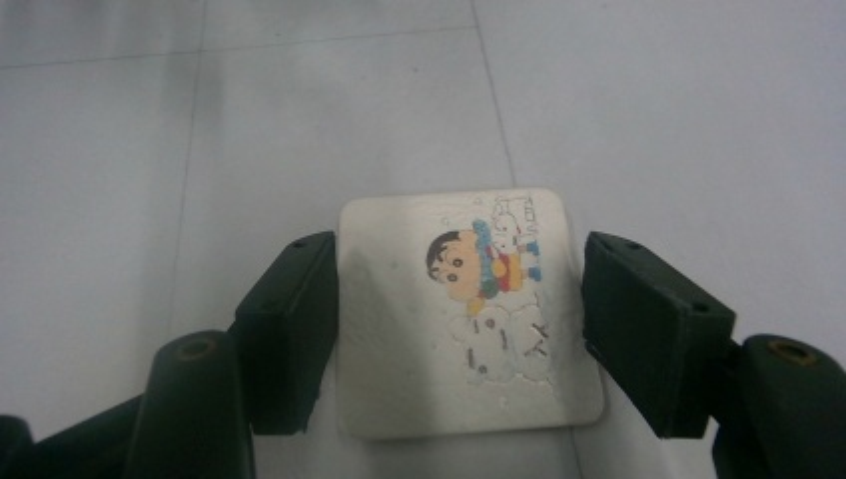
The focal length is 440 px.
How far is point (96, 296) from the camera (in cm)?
11.1
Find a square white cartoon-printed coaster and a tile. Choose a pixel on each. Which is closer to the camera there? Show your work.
Square white cartoon-printed coaster: pixel (465, 360), depth ≈ 9.9 cm
Tile: pixel (94, 116), depth ≈ 13.2 cm
Compare the depths: 9.9 < 13.2
Answer: square white cartoon-printed coaster
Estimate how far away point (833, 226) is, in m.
0.117
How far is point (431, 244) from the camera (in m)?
0.110
